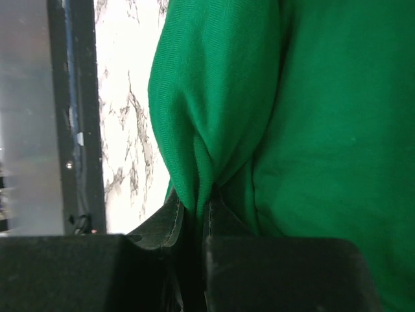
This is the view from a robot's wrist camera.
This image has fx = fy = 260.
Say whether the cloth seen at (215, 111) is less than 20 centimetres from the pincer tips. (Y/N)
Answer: Y
